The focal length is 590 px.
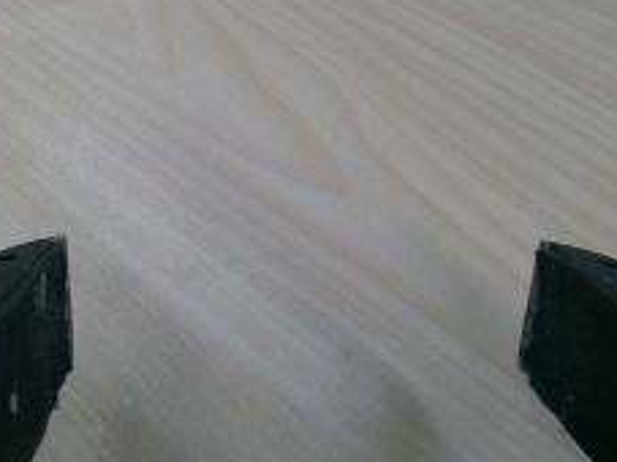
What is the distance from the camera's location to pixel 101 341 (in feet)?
0.369

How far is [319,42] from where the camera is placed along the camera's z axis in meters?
0.164

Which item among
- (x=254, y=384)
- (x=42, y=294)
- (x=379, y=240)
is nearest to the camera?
(x=42, y=294)

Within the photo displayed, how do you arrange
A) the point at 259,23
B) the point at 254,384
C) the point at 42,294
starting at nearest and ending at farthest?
1. the point at 42,294
2. the point at 254,384
3. the point at 259,23

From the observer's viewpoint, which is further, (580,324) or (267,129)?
(267,129)

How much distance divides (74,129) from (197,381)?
0.067m

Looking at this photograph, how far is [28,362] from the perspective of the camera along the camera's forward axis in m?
0.073

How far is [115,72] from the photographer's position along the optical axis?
0.479 ft

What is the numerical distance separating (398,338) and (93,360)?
0.061 metres

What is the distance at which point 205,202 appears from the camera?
132mm

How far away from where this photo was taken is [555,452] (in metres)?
0.120

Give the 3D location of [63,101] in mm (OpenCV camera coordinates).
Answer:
(-60, -32, 138)

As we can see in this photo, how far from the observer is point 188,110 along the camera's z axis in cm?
14.4

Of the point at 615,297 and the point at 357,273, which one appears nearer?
the point at 615,297

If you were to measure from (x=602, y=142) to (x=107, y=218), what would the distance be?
5.00 inches

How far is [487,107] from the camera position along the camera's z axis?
16.2cm

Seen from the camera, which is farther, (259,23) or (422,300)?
(259,23)

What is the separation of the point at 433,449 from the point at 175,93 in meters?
0.100

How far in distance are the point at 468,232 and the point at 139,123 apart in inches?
3.21

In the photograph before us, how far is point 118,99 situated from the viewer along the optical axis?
0.142 metres

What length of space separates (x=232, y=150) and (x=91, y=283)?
4.6cm

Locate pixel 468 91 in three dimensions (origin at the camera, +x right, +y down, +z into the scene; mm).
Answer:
(42, -38, 164)

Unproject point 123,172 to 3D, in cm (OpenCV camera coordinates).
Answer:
(-4.3, -1.3, 13.2)
